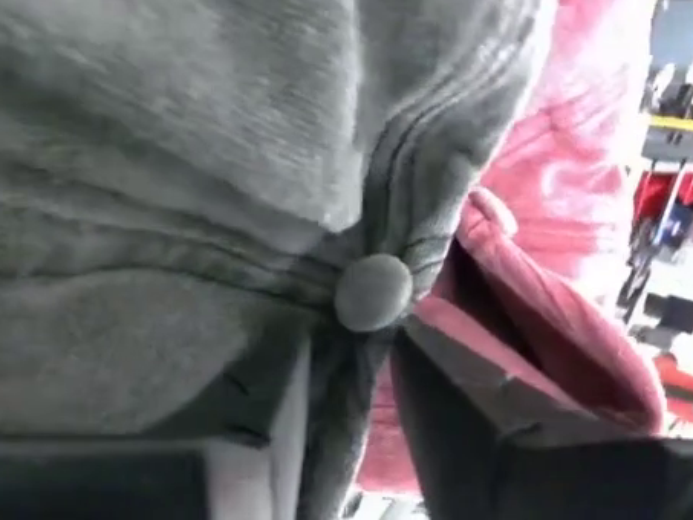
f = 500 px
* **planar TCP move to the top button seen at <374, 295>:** right 4 mm, up 13 mm
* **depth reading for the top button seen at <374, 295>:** 96 mm
